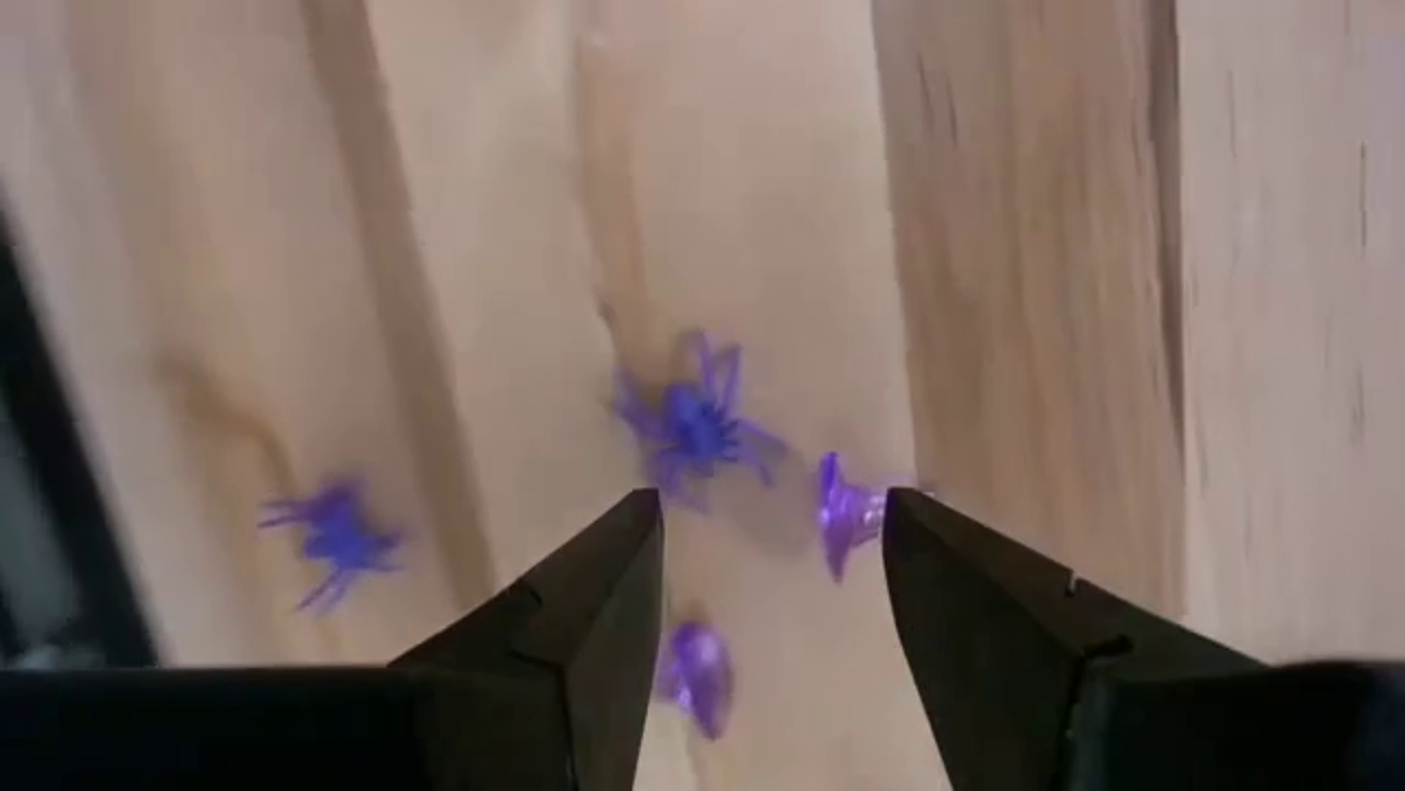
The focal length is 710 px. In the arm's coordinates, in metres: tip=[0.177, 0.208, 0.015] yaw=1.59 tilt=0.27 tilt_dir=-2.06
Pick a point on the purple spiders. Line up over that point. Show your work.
Purple spiders: pixel (699, 425)
Where the gripper would land: (803, 467)
Error right in the picture ~ -0.020 m
Error up in the picture ~ 0.006 m
Picture right, in the arm's axes = (cos(yaw), sin(yaw)) = (cos(1.59), sin(1.59)) = (-0.019, 1.000)
Picture up, in the arm's axes = (-sin(yaw), cos(yaw)) = (-1.000, -0.019)
Move = error right * picture right + error up * picture up = -0.020 * (-0.019, 1.000) + 0.006 * (-1.000, -0.019) = (-0.006, -0.020) m
Goal = tip + move = (0.177, 0.208) + (-0.006, -0.020) = (0.171, 0.188) m
Distance to move = sqrt((-0.006)**2 + (-0.020)**2) = 0.021 m
Already lined up (within 0.02 m)? 0.021 >= 0.02, so no
